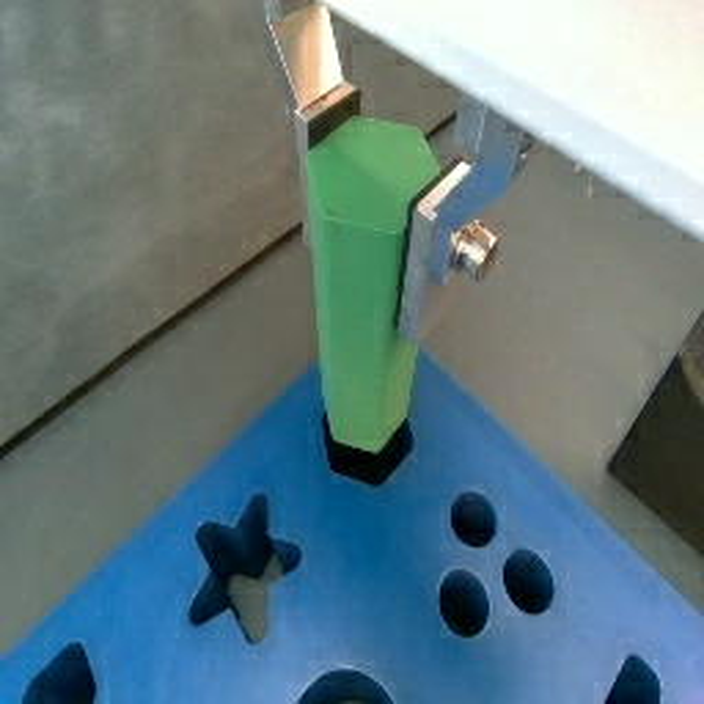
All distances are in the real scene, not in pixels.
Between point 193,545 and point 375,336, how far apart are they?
0.105 metres

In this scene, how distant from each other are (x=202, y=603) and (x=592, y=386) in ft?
0.791

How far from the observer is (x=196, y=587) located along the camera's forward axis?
172 millimetres

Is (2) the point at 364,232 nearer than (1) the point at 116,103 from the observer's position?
Yes

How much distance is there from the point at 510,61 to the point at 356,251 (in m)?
0.058

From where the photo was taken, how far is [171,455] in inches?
10.28

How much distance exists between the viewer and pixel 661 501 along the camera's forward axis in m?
0.221

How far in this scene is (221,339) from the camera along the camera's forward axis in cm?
30.5

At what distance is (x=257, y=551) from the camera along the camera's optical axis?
0.683ft

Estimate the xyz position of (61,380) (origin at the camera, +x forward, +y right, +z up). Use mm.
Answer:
(278, -184, -13)

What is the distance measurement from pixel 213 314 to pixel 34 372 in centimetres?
11.5

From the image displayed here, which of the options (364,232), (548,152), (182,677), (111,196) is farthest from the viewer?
(548,152)

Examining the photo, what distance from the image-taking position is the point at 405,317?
0.132 meters

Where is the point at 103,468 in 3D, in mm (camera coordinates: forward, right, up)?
(259, -146, -52)

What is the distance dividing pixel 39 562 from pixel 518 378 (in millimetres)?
290

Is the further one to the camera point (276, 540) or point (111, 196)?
point (111, 196)

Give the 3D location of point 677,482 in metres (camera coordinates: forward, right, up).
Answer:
(0.208, 0.163, -0.047)

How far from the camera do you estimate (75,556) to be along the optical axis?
0.765 ft

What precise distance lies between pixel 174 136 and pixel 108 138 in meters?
0.043

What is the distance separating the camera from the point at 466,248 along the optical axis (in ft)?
0.372

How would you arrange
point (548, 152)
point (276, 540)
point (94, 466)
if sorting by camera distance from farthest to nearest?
point (548, 152)
point (94, 466)
point (276, 540)

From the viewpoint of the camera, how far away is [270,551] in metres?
0.223

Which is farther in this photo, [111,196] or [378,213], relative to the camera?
[111,196]
